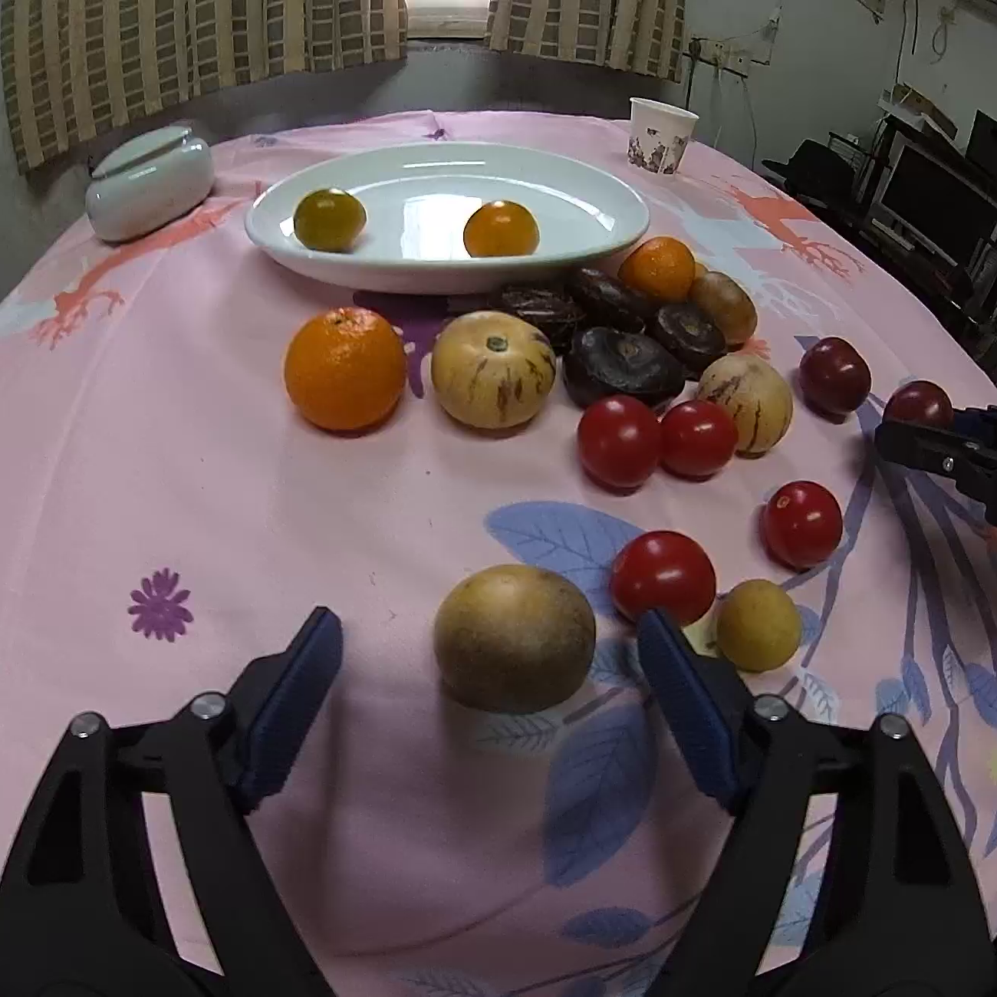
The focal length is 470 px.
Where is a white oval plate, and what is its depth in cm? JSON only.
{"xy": [565, 254], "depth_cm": 19.2}
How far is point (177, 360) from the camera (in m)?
0.193
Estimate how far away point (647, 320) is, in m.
0.202
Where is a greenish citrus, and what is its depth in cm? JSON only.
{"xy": [328, 221], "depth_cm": 22.4}
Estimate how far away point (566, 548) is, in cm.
14.9
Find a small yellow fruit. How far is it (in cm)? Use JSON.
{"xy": [757, 626], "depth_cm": 11.4}
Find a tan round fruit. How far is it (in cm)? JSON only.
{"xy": [513, 636], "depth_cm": 10.4}
